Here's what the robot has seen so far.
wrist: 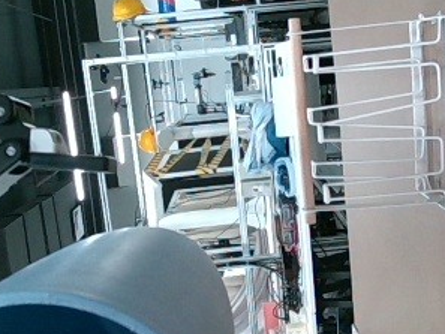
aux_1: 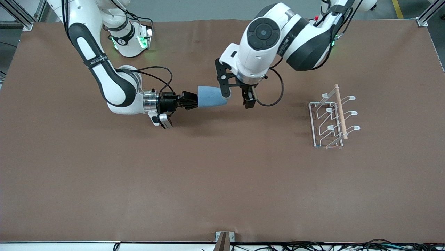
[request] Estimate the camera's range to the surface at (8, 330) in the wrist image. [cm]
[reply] 17.6
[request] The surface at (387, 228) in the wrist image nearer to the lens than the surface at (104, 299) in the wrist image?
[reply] no
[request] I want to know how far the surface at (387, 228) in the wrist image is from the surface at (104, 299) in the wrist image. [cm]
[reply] 102.2
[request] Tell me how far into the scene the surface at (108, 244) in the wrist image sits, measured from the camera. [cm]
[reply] 16.5
